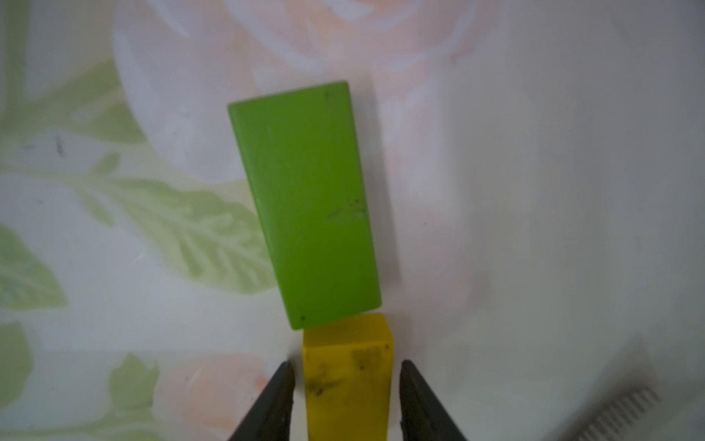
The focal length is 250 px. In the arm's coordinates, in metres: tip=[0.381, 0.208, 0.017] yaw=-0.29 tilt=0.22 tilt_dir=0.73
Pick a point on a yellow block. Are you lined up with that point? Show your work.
Yellow block: pixel (347, 382)
Spot straight below the gripper: (347, 371)
Gap right in the picture ≈ -0.001 m
Gap up in the picture ≈ 0.004 m
Picture right, in the arm's axes = (cos(yaw), sin(yaw)) = (cos(-0.29), sin(-0.29)) = (0.958, -0.286)
Picture up, in the arm's axes = (-sin(yaw), cos(yaw)) = (0.286, 0.958)
Move = gap right · picture right + gap up · picture up = -0.001 · (0.958, -0.286) + 0.004 · (0.286, 0.958) = (0.000, 0.004) m
Goal = tip + move = (0.381, 0.208) + (0.000, 0.004) = (0.381, 0.212) m
Distance to move = √(0.000² + 0.004²) = 0.004 m
Lined up (within 0.02 m)? 0.004 < 0.02, so yes
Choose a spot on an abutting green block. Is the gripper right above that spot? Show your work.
Abutting green block: pixel (305, 206)
Spot straight below the gripper: (347, 371)
Gap right in the picture ≈ -0.014 m
Gap up in the picture ≈ 0.061 m
Picture right, in the arm's axes = (cos(yaw), sin(yaw)) = (cos(-0.29), sin(-0.29)) = (0.958, -0.286)
Picture up, in the arm's axes = (-sin(yaw), cos(yaw)) = (0.286, 0.958)
Move = gap right · picture right + gap up · picture up = -0.014 · (0.958, -0.286) + 0.061 · (0.286, 0.958) = (0.004, 0.062) m
Goal = tip + move = (0.381, 0.208) + (0.004, 0.062) = (0.385, 0.270) m
Distance to move = √(0.004² + 0.062²) = 0.062 m
Lined up (within 0.02 m)? 0.062 ≥ 0.02, so no
